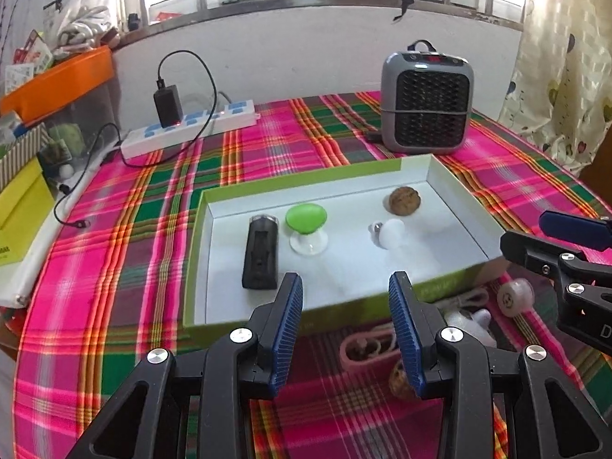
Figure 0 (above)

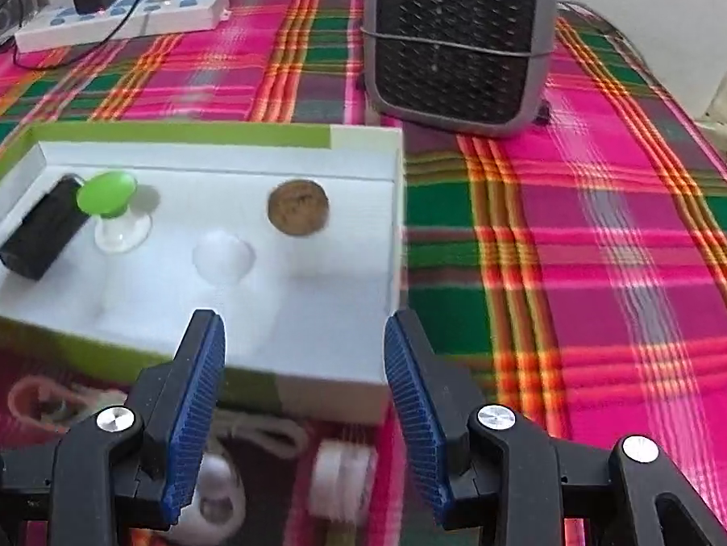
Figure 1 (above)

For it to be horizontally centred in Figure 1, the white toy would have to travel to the right.
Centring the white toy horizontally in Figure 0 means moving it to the left.
